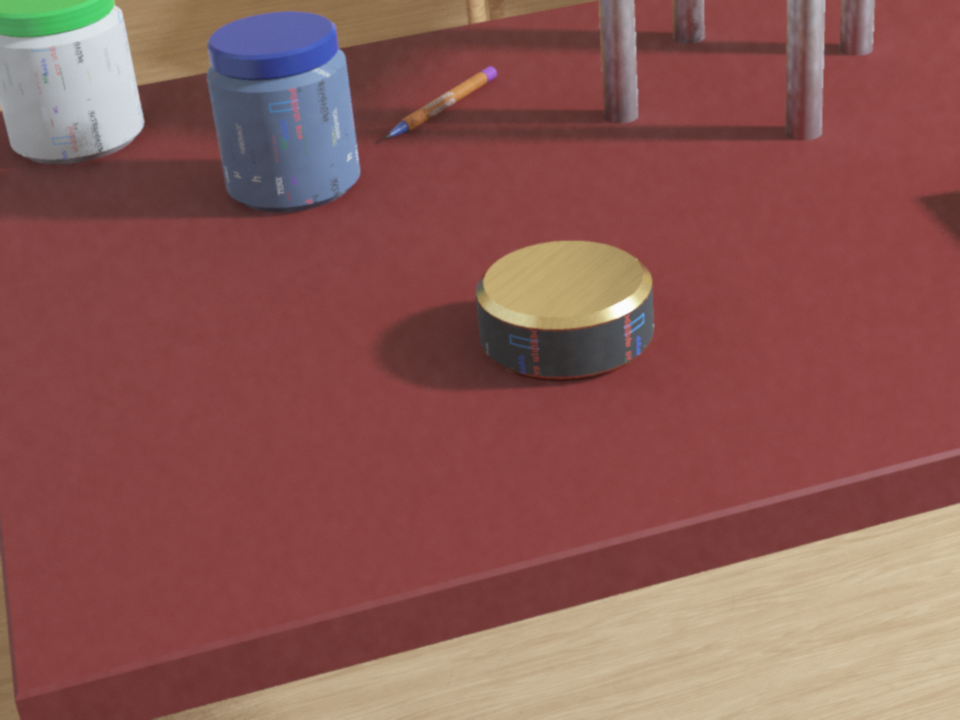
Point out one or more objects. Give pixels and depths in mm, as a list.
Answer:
- pen (443, 101): 1073 mm

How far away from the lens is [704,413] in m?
0.747

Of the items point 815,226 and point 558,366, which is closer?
point 558,366

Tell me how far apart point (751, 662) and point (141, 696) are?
1028mm

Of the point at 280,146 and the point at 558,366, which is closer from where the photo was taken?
the point at 558,366

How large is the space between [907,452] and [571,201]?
0.301m

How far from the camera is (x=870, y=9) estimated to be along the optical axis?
1.087 metres

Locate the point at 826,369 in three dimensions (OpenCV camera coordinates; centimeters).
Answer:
(16.2, 0.4, 77.1)

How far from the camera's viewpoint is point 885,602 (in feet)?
5.363

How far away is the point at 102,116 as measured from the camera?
1.041 m

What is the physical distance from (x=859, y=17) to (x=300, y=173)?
39.7 centimetres

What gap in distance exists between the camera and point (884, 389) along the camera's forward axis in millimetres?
752

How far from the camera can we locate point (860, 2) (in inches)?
42.59

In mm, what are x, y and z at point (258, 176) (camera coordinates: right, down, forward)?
(-127, -105, 949)

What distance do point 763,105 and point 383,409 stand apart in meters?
0.396

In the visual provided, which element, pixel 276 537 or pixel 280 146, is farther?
pixel 280 146

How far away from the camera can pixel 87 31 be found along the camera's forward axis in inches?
40.06

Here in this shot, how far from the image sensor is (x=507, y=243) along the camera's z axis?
2.978ft
